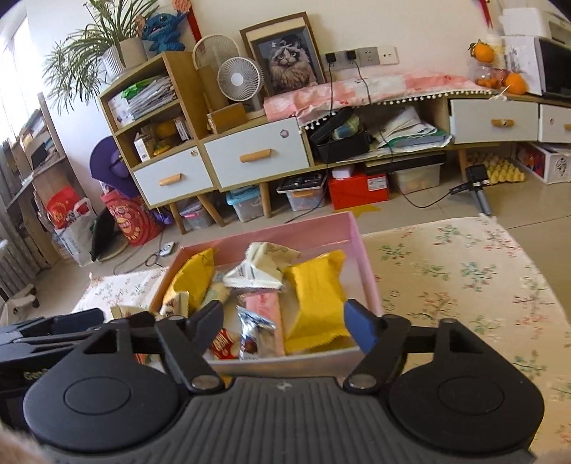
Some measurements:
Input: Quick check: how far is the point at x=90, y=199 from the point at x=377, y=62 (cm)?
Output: 187.4
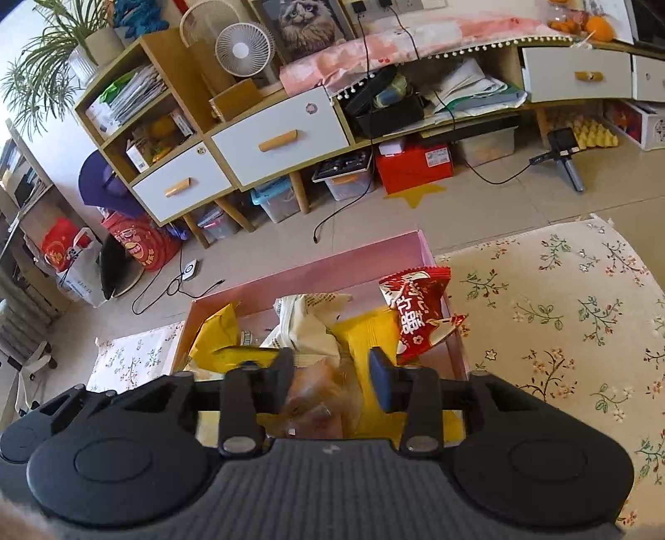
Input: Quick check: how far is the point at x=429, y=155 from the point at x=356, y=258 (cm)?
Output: 70.4
